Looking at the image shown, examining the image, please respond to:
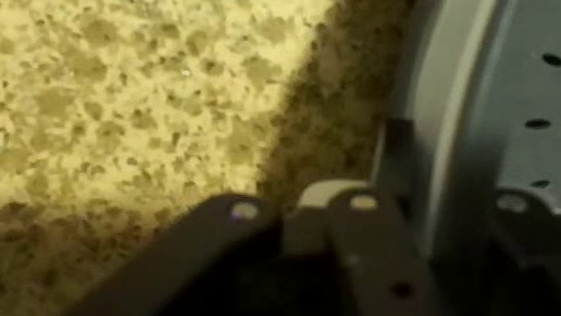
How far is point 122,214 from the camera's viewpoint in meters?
0.20

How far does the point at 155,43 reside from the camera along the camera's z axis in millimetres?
192

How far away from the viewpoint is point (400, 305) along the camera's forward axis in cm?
9.6

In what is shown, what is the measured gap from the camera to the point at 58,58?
18.8 cm

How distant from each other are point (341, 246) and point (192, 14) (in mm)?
96

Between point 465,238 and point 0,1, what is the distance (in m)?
0.12

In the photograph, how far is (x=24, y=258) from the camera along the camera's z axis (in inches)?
7.76

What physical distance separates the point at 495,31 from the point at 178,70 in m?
0.09

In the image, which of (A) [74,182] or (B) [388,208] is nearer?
(B) [388,208]

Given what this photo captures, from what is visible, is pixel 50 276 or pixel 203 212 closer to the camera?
pixel 203 212

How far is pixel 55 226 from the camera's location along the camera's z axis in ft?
0.65

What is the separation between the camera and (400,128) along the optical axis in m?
0.15

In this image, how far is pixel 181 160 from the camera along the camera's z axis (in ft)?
0.66

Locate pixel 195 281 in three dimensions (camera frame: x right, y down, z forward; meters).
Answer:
(-0.011, 0.016, 0.107)

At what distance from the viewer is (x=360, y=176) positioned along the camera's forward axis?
0.487 ft

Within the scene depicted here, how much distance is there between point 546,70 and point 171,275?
104 mm

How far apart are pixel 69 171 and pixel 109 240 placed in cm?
2.0

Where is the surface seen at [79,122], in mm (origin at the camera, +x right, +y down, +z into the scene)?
(-49, -9, 192)

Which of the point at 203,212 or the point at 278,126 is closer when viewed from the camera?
the point at 203,212

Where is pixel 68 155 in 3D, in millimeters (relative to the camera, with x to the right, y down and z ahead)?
(-52, -1, 194)

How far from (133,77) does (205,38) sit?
20 mm
